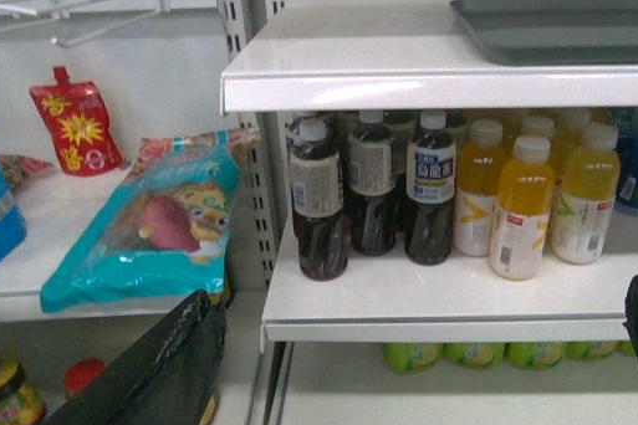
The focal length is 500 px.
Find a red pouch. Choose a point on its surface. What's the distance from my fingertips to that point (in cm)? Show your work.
Where the fingertips would meet: at (415, 298), depth: about 10.0 cm
Red pouch: at (71, 108), depth: about 77.1 cm
Ahead = object depth - fingertip depth = 77.1 - 10.0 = 67.1 cm
Right of the fingertips: about -47.1 cm
Down from the fingertips: about -14.1 cm
Total distance = sqrt(ahead^2 + right^2 + down^2) = sqrt(67.1^2 + (-47.1)^2 + (-14.1)^2) = 83.2 cm
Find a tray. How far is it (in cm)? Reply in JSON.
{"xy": [510, 25], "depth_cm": 58.6}
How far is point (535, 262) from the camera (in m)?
0.645
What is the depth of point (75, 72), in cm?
79.2
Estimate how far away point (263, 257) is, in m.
1.000
